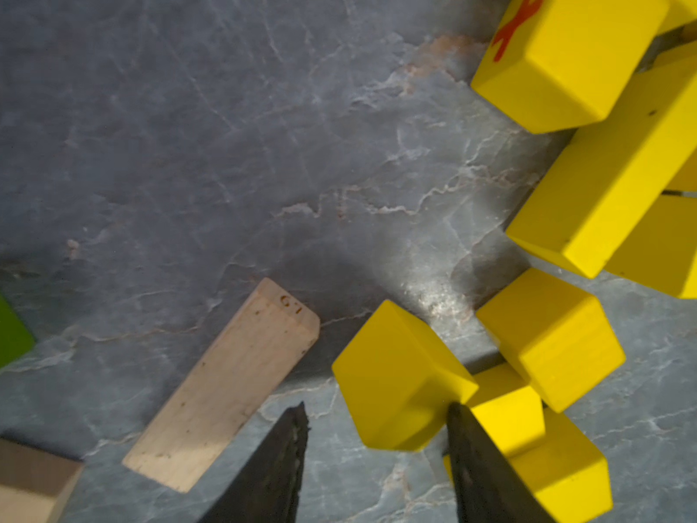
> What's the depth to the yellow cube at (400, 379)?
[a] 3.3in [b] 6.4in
a
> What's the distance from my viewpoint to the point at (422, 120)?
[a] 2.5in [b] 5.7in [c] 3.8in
c
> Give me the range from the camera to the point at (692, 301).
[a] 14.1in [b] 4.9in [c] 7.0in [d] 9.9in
b
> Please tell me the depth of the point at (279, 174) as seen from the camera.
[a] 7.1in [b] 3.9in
b
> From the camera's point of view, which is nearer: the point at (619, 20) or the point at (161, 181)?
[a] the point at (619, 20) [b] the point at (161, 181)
a
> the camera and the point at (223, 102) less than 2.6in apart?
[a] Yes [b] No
b
